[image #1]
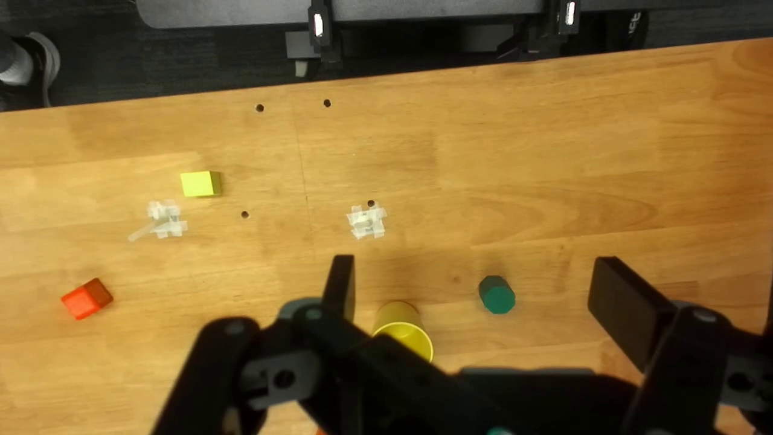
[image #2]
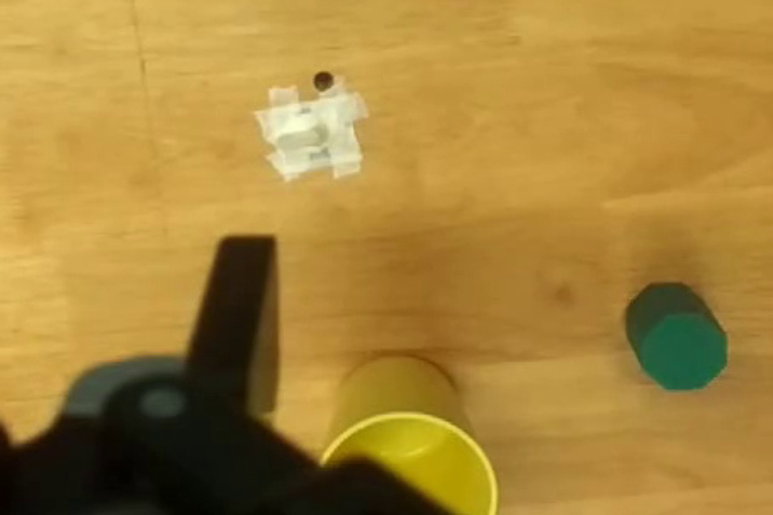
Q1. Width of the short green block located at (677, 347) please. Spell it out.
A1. four centimetres

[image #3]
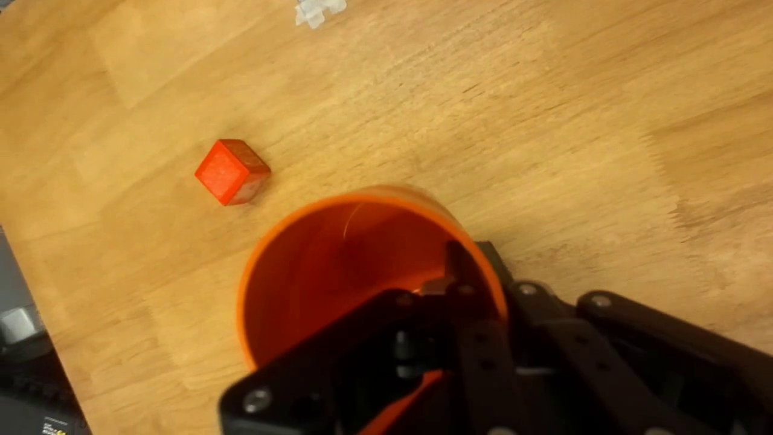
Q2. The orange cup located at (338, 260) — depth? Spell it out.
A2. twenty centimetres

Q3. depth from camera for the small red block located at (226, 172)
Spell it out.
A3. thirty-three centimetres

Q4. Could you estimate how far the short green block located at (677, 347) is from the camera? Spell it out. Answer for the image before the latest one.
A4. fifty-five centimetres

